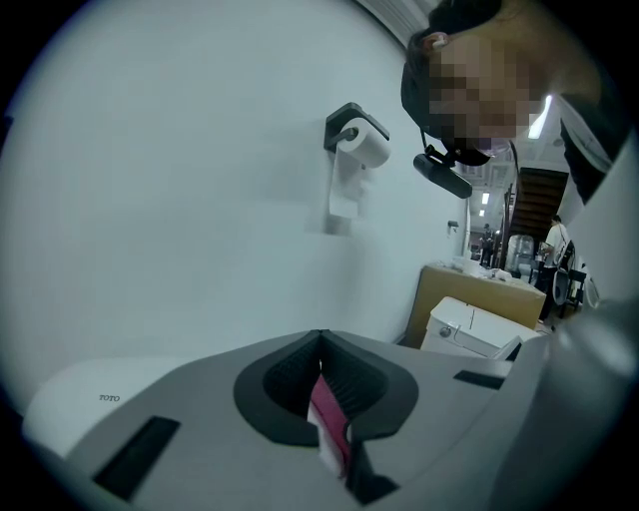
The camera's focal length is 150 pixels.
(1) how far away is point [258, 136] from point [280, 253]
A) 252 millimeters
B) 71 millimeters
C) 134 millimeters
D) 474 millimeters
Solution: A
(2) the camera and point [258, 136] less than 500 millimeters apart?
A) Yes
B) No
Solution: A
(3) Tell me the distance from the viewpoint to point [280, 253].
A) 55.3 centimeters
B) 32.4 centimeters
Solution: B
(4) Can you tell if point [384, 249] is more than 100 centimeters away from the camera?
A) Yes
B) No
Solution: B
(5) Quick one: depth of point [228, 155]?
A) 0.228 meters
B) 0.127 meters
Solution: A
